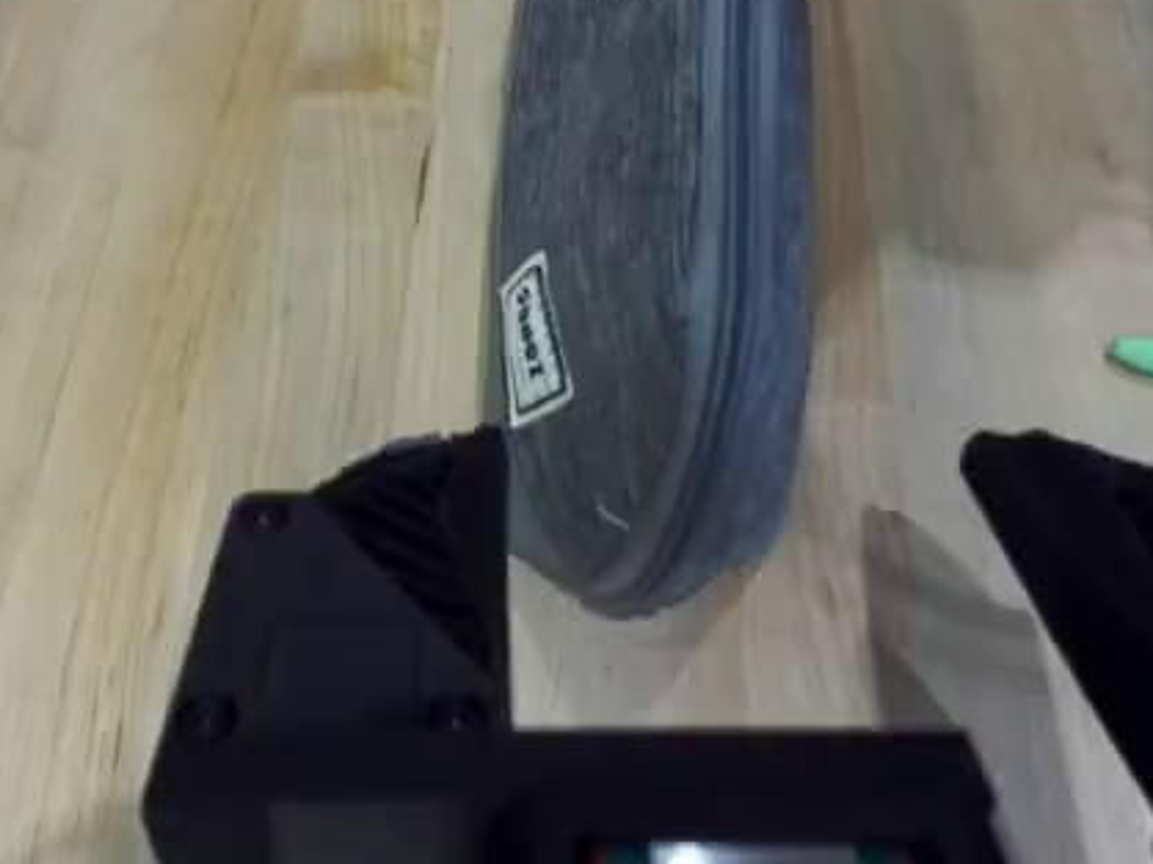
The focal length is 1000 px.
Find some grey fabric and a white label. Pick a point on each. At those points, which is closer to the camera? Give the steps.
Grey fabric: pixel (657, 150), depth ≈ 20.0 cm
White label: pixel (539, 385), depth ≈ 22.8 cm
Comparison: 20.0 < 22.8
Answer: grey fabric
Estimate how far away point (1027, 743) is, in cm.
23.6
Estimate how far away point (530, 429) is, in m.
0.23
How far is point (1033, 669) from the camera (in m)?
0.24
